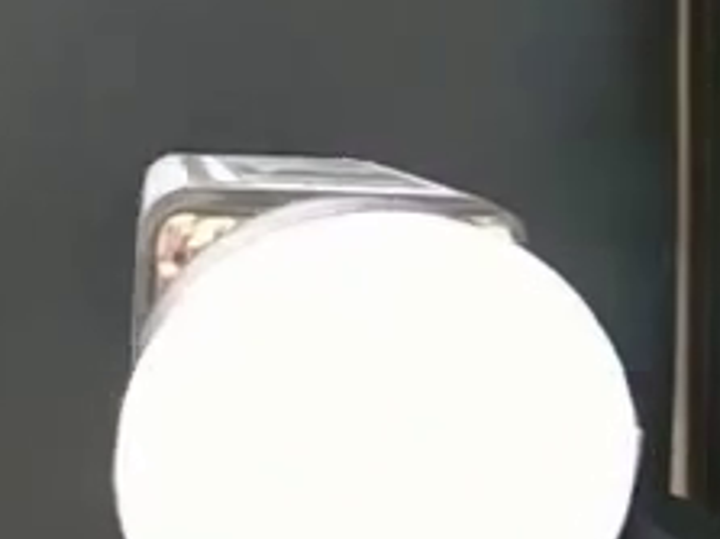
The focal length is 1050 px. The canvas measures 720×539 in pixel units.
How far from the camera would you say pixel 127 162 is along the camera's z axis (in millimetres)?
191

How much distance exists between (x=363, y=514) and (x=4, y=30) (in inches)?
5.17

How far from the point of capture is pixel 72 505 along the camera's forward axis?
19.9 centimetres

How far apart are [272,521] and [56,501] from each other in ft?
0.424

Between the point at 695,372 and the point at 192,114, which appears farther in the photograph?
the point at 695,372

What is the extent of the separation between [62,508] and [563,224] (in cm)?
11.2

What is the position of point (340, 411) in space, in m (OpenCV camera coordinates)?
(-0.002, 0.011, 0.083)

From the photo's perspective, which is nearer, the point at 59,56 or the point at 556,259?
the point at 59,56

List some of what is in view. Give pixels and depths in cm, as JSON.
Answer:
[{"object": "white round lid", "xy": [372, 453], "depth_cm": 8.4}]

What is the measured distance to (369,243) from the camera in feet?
0.268

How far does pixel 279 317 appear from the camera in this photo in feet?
0.266

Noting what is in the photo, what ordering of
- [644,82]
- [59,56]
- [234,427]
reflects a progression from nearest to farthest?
[234,427] < [59,56] < [644,82]

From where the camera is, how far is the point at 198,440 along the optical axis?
8.1cm

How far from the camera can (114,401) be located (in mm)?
198

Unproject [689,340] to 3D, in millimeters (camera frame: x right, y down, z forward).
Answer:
(61, 14, 218)

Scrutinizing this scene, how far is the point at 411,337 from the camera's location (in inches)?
3.27

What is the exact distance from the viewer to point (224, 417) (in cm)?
8.1
